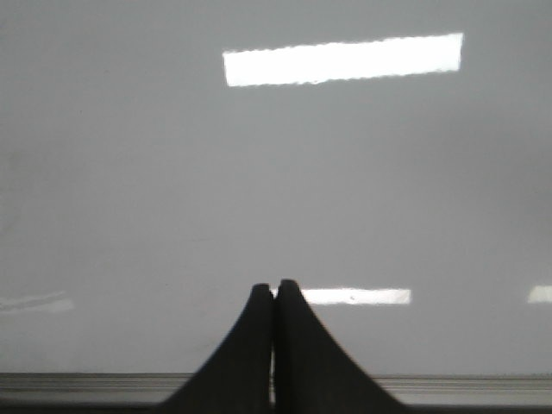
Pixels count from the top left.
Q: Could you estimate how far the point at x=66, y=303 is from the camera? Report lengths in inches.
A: 11.9in
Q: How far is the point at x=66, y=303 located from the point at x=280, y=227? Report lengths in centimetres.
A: 16.1cm
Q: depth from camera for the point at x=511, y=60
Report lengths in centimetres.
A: 29.0cm
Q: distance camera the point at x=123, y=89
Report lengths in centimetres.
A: 32.4cm
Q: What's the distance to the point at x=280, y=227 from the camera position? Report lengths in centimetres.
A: 29.5cm
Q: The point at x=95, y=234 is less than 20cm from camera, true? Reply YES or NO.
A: NO
